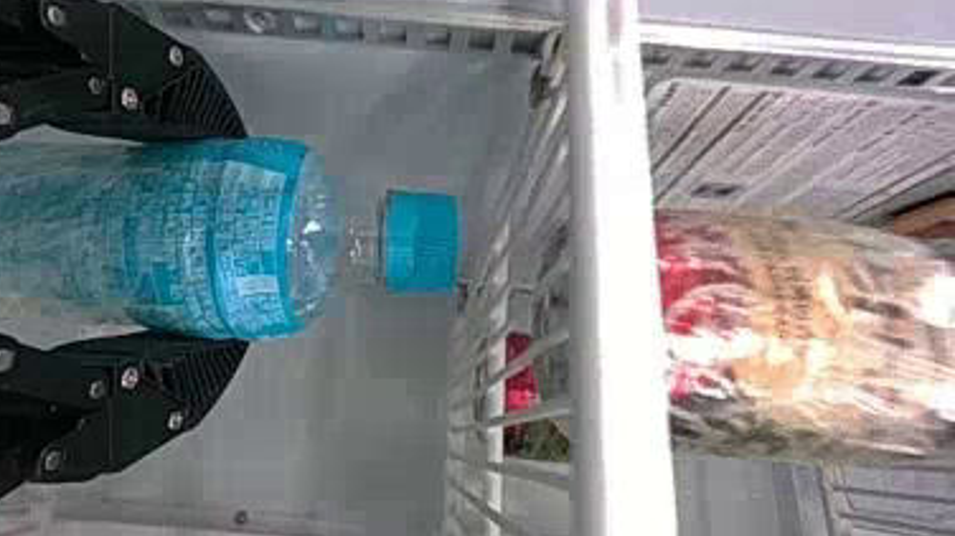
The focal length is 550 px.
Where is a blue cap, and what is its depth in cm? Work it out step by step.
Location: (422, 237)
Opposite edges: (421, 194), (421, 290)
Apparent span = 290 - 194 = 96 px
Actual span ≈ 3.0 cm
Depth = focal length · actual span / apparent span = 550 · 3.0 / 96 = 17.2 cm
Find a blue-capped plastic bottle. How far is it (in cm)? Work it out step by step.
Location: (186, 240)
Opposite edges: (213, 140), (213, 336)
Apparent span = 336 - 140 = 196 px
Actual span ≈ 5.6 cm
Depth = focal length · actual span / apparent span = 550 · 5.6 / 196 = 15.7 cm
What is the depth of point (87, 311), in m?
0.158
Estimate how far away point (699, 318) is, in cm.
12.5
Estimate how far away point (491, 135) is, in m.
0.233
